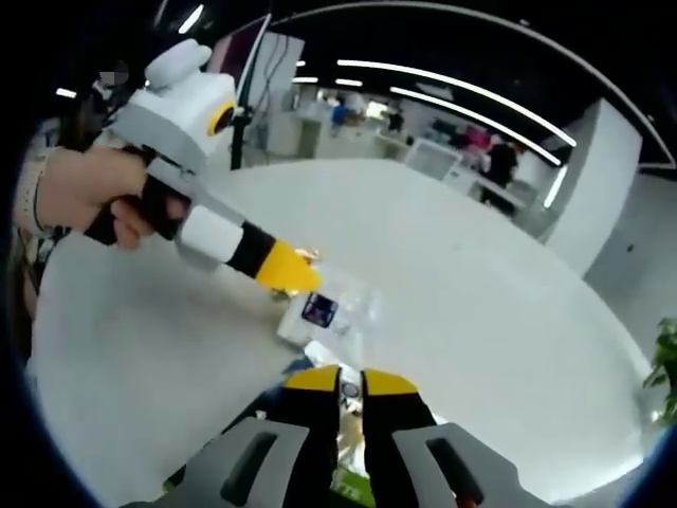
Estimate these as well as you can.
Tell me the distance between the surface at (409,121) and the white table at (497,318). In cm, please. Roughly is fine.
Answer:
Looks like 405 cm.
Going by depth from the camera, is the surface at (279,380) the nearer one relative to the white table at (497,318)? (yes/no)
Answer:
Yes
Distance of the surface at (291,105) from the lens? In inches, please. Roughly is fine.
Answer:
I'd say 117 in.
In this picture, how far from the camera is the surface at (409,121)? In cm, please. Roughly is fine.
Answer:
Roughly 326 cm from the viewpoint.
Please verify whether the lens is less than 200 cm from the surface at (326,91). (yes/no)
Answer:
No
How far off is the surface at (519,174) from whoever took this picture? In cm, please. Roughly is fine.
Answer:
283 cm, roughly.
